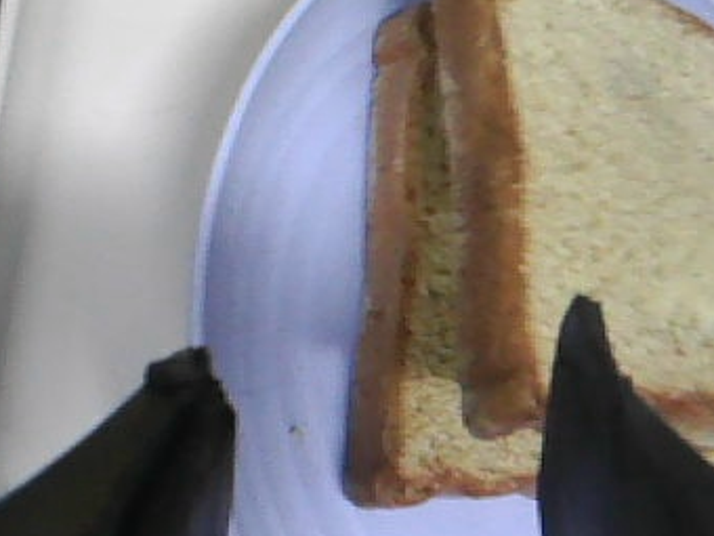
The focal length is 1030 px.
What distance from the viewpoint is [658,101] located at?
0.23 metres

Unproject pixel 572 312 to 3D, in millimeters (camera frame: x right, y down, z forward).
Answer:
(27, 6, 130)

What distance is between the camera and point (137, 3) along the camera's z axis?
23.2cm

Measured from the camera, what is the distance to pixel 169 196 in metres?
0.23

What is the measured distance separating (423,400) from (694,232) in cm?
6.9

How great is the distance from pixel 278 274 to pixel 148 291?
0.03m

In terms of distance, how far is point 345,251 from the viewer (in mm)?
249

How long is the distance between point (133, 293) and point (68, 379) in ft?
0.07

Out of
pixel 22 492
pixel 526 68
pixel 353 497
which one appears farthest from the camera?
pixel 353 497

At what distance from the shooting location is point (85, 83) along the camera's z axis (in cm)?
22.5

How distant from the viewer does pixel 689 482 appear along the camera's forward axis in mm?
91

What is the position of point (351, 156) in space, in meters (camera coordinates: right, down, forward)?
(-0.001, -0.028, 0.255)

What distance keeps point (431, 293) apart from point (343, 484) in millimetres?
46

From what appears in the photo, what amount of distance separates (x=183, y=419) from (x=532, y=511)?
17.6 centimetres

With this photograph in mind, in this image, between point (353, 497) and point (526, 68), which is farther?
point (353, 497)

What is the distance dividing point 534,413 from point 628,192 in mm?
56

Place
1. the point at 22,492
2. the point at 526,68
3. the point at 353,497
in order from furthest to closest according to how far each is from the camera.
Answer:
the point at 353,497 > the point at 526,68 > the point at 22,492

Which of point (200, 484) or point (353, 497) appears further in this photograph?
point (353, 497)

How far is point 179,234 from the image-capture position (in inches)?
9.21

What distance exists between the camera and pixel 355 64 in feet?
0.82

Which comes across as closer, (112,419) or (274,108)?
(112,419)

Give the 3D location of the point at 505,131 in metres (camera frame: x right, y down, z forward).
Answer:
(0.029, -0.027, 0.198)

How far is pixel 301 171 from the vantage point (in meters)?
0.25
